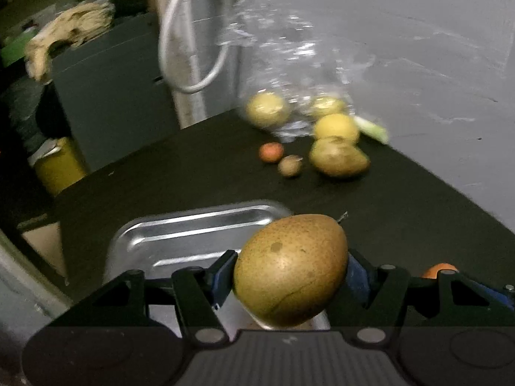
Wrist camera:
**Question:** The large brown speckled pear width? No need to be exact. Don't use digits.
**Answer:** Five centimetres

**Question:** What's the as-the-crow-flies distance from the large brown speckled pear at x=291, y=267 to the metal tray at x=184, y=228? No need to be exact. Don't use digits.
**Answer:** Twenty centimetres

